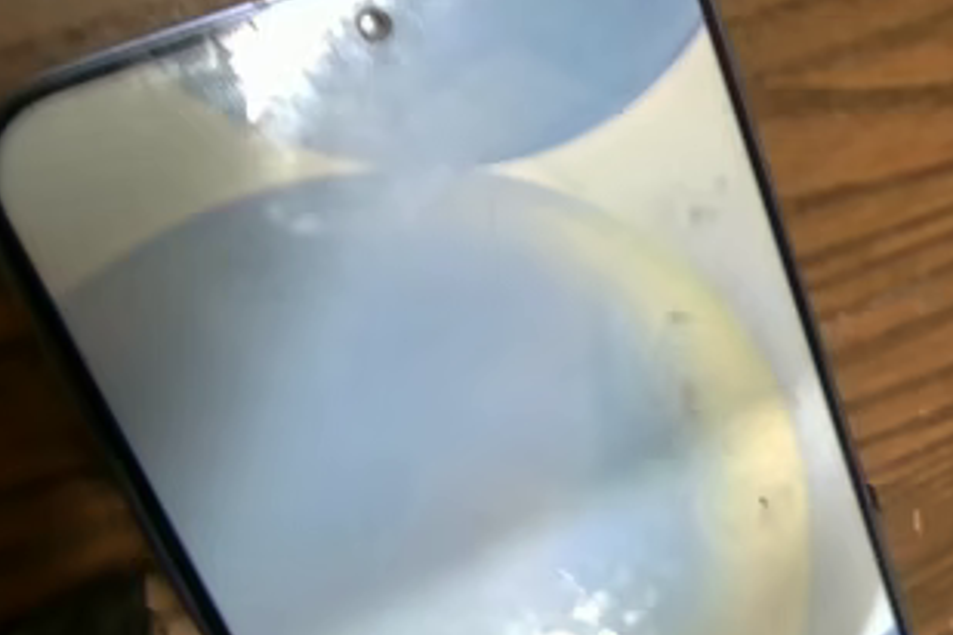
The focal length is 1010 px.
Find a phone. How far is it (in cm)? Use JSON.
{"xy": [380, 217], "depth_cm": 10.3}
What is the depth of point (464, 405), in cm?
11.0
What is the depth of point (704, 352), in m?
0.13
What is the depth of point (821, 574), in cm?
13.9
